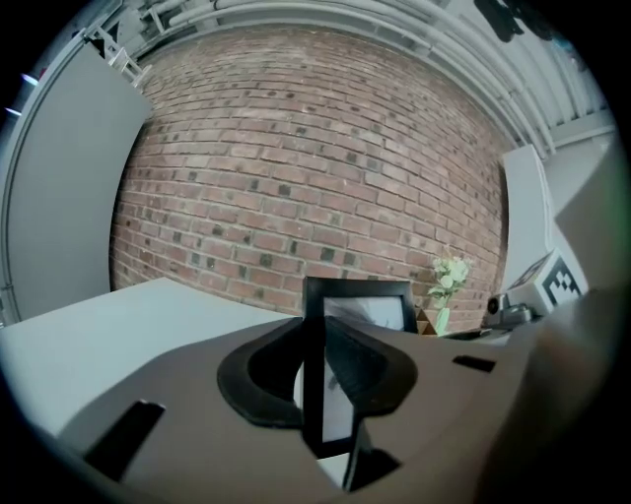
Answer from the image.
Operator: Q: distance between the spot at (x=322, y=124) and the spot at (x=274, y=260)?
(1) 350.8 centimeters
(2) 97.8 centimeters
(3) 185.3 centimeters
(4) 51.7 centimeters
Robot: 4
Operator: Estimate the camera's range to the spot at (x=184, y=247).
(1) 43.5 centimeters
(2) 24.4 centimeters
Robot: 1
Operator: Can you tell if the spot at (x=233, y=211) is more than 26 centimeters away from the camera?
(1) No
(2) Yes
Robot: 2
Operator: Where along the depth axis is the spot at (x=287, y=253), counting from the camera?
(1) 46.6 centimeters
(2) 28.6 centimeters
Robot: 1
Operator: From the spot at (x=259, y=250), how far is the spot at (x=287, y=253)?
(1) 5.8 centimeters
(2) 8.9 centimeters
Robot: 2
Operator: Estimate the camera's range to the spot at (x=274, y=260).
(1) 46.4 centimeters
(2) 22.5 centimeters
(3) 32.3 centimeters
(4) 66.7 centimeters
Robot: 1
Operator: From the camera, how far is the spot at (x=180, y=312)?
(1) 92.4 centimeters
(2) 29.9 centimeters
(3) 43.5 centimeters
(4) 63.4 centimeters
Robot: 2
